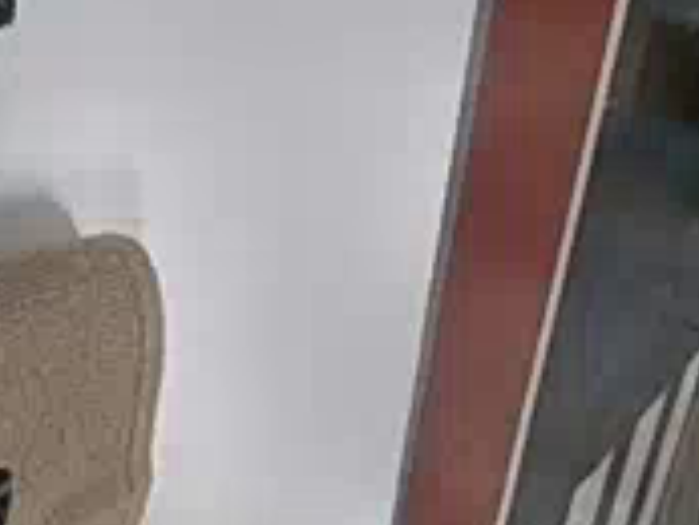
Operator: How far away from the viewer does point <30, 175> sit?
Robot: Approximately 27 cm.
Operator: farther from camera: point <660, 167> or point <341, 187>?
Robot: Point <660, 167> is deeper.
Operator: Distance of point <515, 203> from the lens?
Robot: Approximately 271 cm.
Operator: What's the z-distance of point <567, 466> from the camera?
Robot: 435 cm, roughly.
